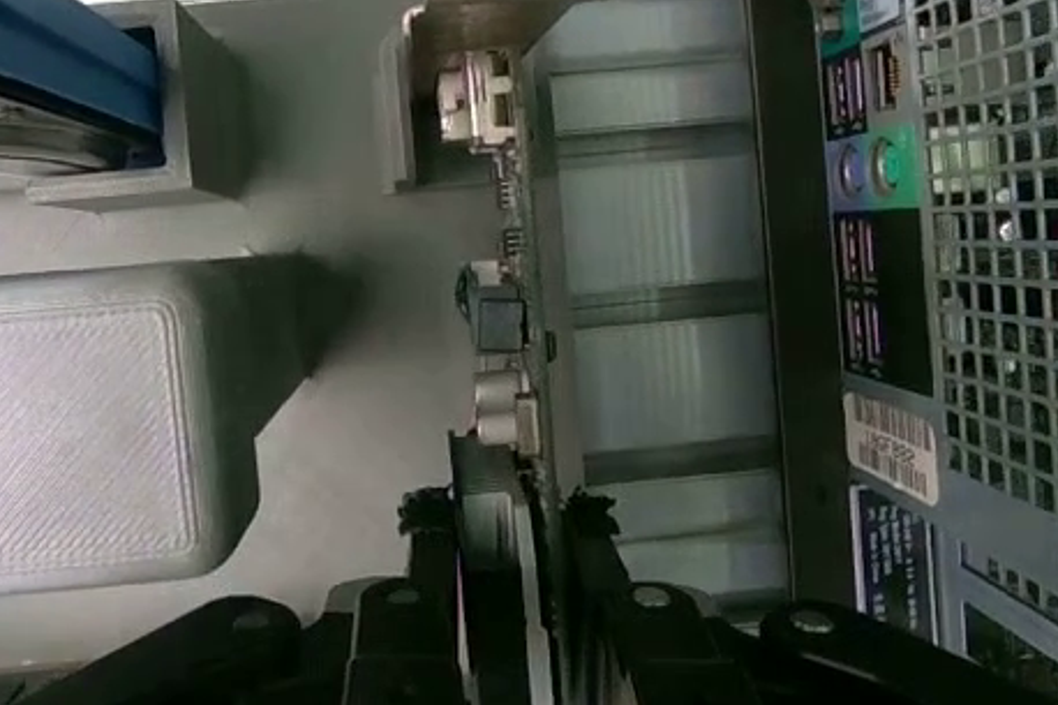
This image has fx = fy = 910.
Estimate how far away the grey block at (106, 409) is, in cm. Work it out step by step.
True size: about 2.7 cm
Endpoints: (94, 271), (122, 582)
Size in the image = sqrt((122 - 94)^2 + (582 - 271)^2) = 312 px
Distance from the camera = focal length * true size / size in the image = 910 * 2.7 / 312 = 7.9 cm
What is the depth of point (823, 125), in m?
0.206
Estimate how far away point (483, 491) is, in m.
0.140
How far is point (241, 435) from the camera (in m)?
0.084
